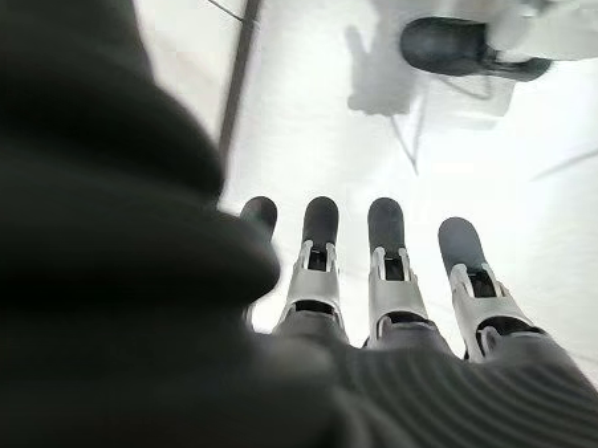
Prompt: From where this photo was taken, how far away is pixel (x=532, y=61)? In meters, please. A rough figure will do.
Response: It's roughly 0.43 m from the lens.

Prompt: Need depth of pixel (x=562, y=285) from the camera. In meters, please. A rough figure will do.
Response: It's roughly 0.49 m from the lens.

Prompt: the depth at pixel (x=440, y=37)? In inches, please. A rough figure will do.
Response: Approximately 18 in.

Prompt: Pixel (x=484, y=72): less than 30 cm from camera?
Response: No

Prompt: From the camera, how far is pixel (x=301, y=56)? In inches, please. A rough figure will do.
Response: Estimated at 21 in.

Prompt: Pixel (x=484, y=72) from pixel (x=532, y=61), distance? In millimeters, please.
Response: Roughly 50 mm.

